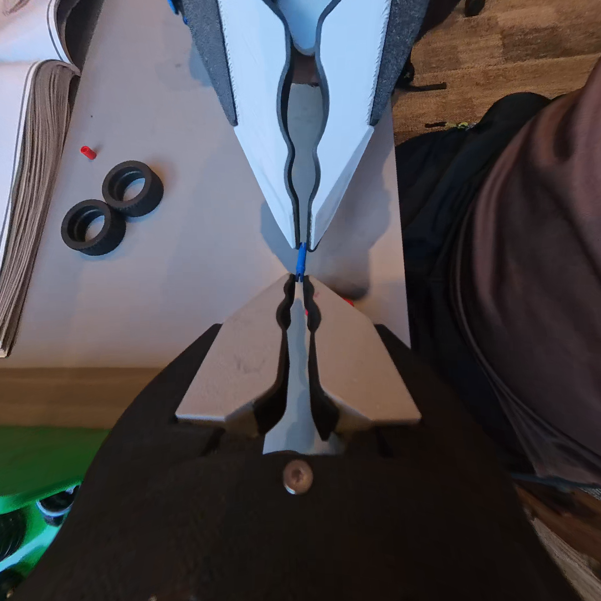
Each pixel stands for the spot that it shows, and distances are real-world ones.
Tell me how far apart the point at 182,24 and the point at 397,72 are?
0.889ft

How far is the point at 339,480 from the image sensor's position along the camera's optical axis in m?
0.049

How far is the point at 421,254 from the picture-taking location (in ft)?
0.926

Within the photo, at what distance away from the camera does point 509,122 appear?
239 mm

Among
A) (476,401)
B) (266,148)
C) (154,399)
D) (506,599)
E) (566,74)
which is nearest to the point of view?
(506,599)

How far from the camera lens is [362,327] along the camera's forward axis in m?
0.094

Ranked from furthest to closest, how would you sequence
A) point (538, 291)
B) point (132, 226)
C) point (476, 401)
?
point (476, 401) > point (132, 226) > point (538, 291)

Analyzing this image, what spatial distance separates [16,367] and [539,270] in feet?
1.243

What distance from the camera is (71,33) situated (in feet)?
0.843

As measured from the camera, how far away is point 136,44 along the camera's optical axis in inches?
9.57

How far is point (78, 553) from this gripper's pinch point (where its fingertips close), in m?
0.129

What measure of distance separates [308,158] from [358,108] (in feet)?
0.322

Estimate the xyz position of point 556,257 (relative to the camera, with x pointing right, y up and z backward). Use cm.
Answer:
(15.9, 2.7, -15.7)

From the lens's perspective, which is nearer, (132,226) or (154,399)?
(154,399)

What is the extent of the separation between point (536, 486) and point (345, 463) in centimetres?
83.2

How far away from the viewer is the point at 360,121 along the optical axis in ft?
0.354

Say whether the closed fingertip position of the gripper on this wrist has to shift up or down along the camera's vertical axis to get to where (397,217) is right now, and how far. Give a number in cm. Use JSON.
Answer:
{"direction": "up", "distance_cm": 4.4}

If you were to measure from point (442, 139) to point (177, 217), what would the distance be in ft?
0.997

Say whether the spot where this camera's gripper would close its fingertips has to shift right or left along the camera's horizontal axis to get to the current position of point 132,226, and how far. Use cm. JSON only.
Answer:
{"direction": "left", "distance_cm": 13.5}

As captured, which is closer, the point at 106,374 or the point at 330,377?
the point at 330,377

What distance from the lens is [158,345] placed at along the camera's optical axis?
18.1cm

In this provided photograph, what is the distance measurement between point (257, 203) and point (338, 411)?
17.1cm

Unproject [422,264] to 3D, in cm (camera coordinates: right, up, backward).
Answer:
(13.8, 4.1, -28.4)

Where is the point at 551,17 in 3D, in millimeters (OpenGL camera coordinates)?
(957, 1081, -962)

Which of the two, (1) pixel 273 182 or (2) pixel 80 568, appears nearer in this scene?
(2) pixel 80 568

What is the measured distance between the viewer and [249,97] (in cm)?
10.8

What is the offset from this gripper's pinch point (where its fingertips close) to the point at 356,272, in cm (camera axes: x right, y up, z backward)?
(3.9, 0.4, -2.3)
